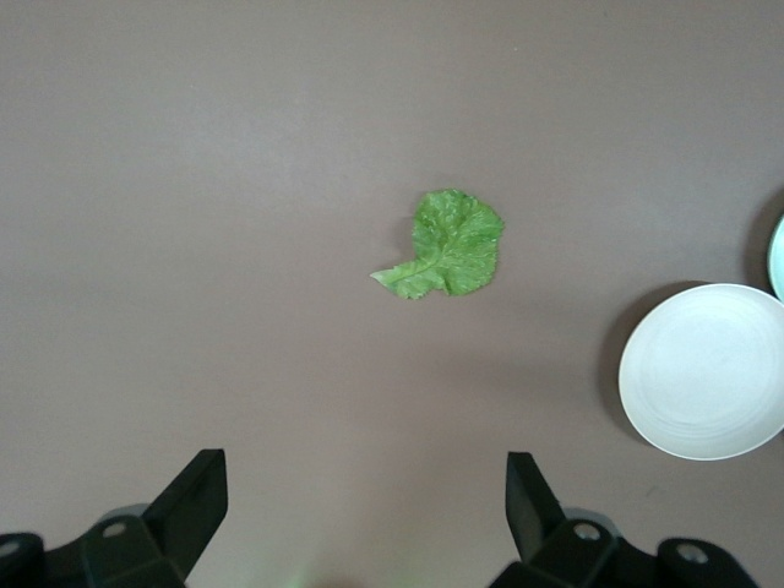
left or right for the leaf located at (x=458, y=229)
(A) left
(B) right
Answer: B
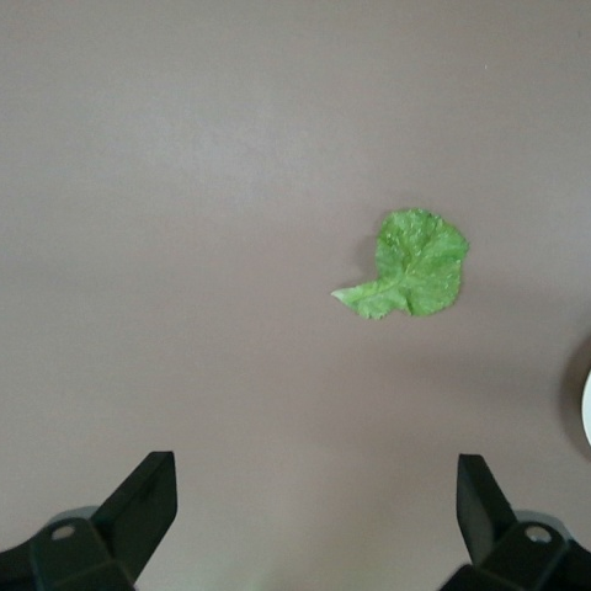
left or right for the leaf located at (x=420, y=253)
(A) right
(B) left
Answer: A
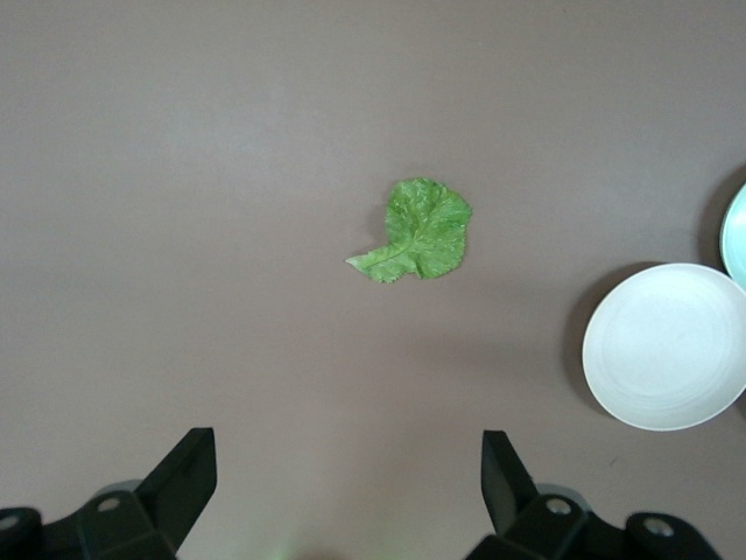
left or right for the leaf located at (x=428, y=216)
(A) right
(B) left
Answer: A
